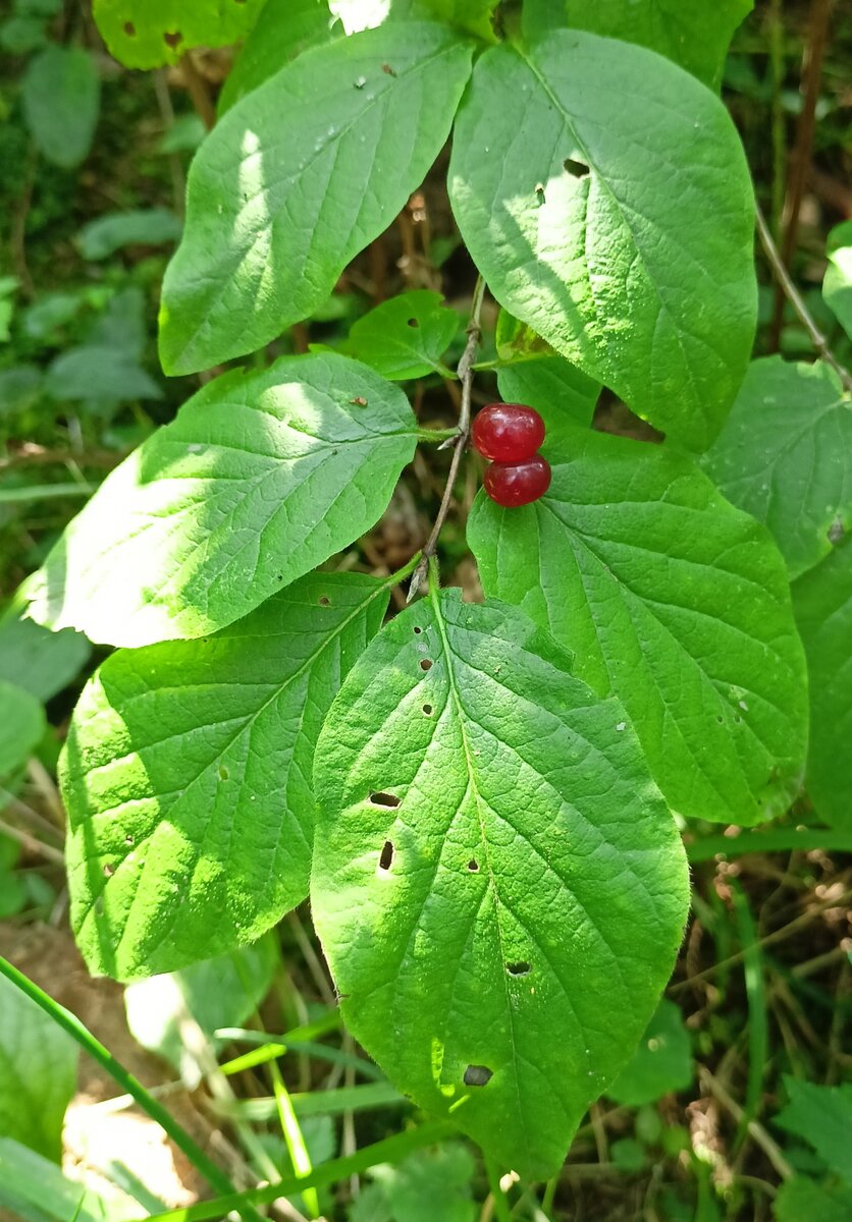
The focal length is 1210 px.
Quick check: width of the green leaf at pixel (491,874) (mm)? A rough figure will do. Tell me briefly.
Around 37 mm, I'd say.

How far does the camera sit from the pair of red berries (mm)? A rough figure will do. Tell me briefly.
Close to 139 mm.

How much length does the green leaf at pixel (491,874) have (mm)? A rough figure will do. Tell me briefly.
around 60 mm

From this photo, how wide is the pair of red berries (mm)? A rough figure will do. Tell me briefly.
About 7 mm.

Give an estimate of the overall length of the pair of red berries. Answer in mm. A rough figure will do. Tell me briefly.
Best guess, 12 mm.

